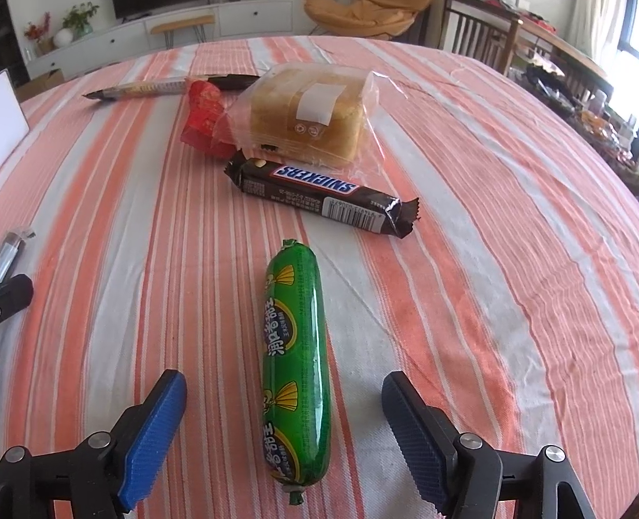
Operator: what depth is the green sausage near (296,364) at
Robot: about 9.9 cm
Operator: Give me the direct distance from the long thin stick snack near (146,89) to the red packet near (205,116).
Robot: about 15.8 cm
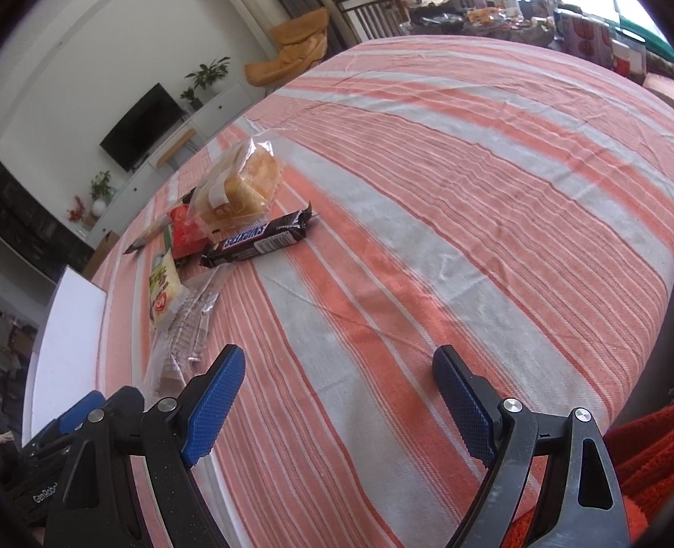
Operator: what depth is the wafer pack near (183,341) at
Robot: about 16.7 cm
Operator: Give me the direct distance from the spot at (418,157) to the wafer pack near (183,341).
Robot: about 22.0 cm
